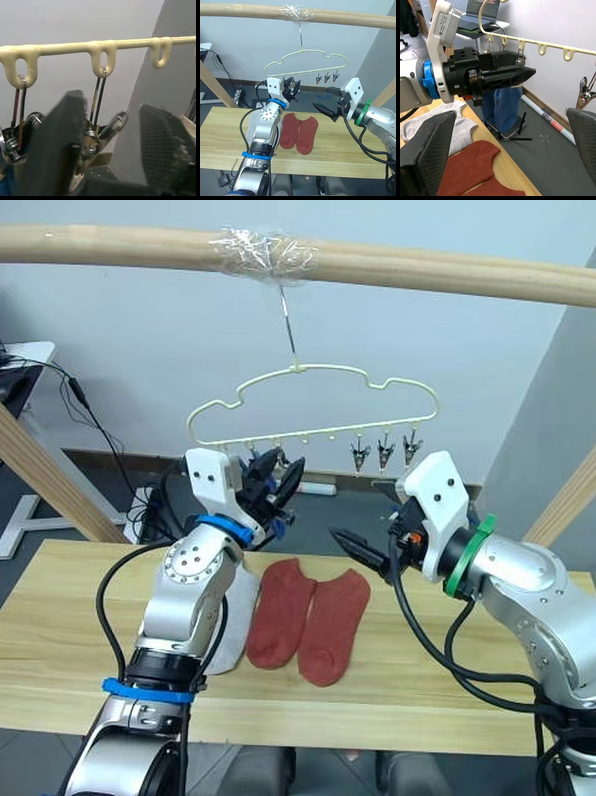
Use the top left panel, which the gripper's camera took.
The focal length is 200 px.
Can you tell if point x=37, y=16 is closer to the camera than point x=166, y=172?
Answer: Nope
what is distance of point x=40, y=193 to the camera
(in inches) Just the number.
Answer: 2.1
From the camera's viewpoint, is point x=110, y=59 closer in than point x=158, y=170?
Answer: Nope
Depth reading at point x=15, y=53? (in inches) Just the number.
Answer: 4.2
